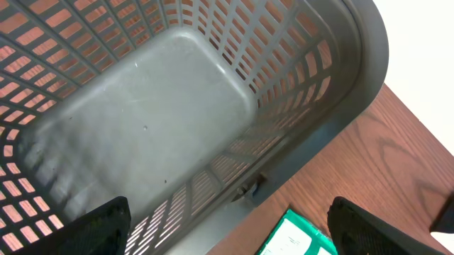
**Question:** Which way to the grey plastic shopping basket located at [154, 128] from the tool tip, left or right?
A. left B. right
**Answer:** A. left

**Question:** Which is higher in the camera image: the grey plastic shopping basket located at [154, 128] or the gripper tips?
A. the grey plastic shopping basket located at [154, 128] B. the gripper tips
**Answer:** A. the grey plastic shopping basket located at [154, 128]

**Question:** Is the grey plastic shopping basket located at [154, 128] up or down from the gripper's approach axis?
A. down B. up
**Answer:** A. down

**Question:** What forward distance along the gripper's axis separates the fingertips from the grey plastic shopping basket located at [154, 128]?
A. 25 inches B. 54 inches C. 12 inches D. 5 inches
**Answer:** C. 12 inches

